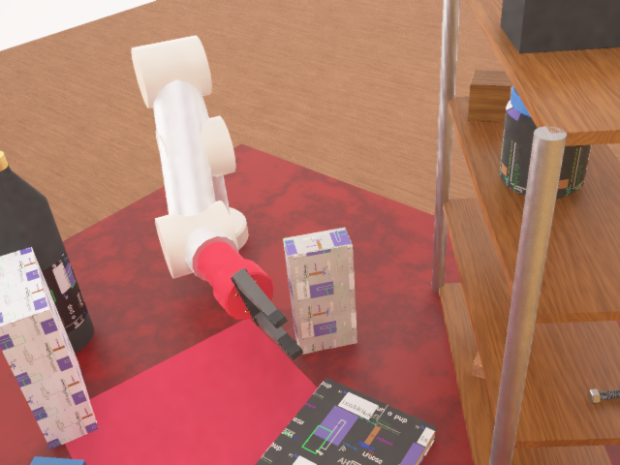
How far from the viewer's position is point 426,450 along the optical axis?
779 millimetres

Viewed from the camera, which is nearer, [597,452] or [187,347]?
[597,452]

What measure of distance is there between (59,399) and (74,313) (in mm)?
175

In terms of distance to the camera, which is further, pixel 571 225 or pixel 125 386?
pixel 125 386

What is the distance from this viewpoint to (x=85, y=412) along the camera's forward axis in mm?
824

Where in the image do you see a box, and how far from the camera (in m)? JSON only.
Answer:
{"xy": [37, 346], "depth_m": 0.744}

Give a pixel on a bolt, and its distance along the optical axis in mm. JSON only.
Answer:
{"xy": [611, 394], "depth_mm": 613}

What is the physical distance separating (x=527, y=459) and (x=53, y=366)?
1.843 ft

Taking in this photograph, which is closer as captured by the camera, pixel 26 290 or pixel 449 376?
pixel 26 290

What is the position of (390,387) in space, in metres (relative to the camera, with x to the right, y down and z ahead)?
(0.108, 0.207, 0.866)

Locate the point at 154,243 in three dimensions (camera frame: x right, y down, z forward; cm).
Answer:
(-28.0, 2.0, 118.3)

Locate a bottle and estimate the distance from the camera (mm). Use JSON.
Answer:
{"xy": [34, 227], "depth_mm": 848}

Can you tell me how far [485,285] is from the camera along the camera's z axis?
769mm

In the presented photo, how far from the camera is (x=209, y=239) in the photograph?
95.0 cm

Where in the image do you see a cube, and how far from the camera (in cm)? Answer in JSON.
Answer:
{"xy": [489, 96], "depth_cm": 75.3}

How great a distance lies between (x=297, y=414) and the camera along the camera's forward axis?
32.20 inches

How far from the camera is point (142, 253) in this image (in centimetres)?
116.1

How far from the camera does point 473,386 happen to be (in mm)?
845

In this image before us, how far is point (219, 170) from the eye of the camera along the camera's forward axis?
3.470 ft

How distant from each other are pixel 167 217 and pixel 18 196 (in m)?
0.220

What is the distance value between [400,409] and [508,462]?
0.826 ft
